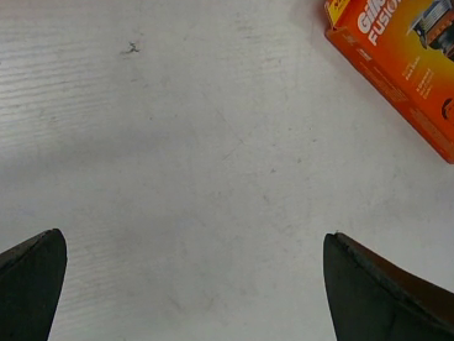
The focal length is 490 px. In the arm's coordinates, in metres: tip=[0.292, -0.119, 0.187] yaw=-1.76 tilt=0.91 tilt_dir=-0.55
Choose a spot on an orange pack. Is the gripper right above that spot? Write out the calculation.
Orange pack: at (405, 25)
Spot straight below the gripper: (94, 196)
Error right in the image ≈ 0.227 m
Error up in the image ≈ 0.126 m
Image right, in the arm's axes = (cos(yaw), sin(yaw)) = (cos(-1.76), sin(-1.76)) = (-0.188, -0.982)
Image up, in the arm's axes = (-sin(yaw), cos(yaw)) = (0.982, -0.188)
Move = error right * image right + error up * image up = 0.227 * (-0.188, -0.982) + 0.126 * (0.982, -0.188) = (0.081, -0.247) m
New position = tip + move = (0.292, -0.119) + (0.081, -0.247) = (0.373, -0.366) m
Length of the move = sqrt(0.081^2 + (-0.247)^2) = 0.260 m
Lined up (within 0.02 m)? 0.260 >= 0.02, so no
